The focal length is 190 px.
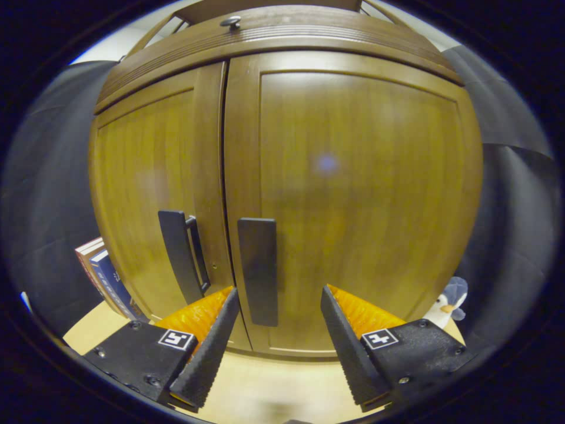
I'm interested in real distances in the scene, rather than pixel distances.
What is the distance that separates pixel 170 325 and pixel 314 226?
0.481 feet

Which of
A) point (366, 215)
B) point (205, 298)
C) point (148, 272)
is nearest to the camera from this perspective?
point (205, 298)

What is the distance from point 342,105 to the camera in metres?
0.133

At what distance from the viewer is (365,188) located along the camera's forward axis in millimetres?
155

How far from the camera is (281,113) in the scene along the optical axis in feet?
0.467

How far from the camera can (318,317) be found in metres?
0.216

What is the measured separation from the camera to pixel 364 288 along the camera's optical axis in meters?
0.190

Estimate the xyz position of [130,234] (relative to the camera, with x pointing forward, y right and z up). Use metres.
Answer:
(0.206, -0.219, -0.034)

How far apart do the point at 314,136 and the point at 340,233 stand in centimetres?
10.1

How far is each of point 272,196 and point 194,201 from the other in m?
0.080

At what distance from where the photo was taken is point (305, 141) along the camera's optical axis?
148mm

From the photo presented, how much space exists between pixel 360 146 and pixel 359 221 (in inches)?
3.00

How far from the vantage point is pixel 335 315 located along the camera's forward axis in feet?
0.330

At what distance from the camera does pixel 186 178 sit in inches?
6.72

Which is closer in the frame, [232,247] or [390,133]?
[390,133]

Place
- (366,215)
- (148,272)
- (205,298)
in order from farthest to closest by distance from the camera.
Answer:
(148,272)
(366,215)
(205,298)

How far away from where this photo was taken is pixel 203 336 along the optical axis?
72mm

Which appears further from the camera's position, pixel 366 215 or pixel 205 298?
pixel 366 215

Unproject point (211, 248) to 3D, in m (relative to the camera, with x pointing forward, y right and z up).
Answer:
(0.191, -0.077, -0.045)

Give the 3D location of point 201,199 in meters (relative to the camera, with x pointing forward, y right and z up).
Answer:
(0.175, -0.080, 0.014)

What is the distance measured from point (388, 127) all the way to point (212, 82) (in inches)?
6.82

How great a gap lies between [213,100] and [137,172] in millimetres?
132
